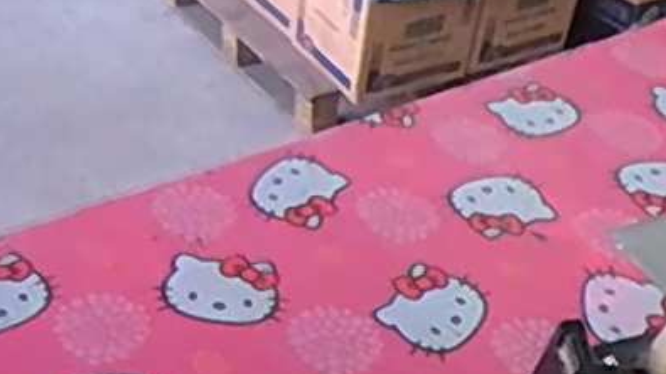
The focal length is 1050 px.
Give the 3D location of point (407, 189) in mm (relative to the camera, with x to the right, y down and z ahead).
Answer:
(63, 2, 898)

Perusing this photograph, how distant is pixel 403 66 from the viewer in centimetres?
248.4

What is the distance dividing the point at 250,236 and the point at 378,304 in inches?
4.81

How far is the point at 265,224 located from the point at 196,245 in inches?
2.41

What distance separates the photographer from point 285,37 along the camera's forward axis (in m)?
2.692

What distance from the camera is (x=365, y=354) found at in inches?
29.21

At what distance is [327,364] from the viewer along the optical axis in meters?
0.732

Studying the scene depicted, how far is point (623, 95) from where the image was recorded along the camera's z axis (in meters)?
1.049

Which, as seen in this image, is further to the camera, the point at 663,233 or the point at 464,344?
the point at 663,233

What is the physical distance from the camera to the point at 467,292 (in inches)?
31.42

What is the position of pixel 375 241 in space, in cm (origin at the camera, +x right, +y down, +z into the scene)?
(3.4, 4.4, 83.7)

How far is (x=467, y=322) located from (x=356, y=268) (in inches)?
3.80

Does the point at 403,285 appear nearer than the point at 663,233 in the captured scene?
Yes

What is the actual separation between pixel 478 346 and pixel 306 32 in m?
1.897

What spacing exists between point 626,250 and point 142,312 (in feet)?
1.289

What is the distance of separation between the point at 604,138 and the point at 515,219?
0.548 ft

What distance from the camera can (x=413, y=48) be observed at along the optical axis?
2475mm

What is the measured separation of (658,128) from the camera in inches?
39.80

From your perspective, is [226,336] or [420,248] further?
[420,248]

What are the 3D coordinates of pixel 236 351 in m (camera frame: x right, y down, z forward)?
(-0.068, 0.116, 0.738)

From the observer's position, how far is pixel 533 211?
0.891m
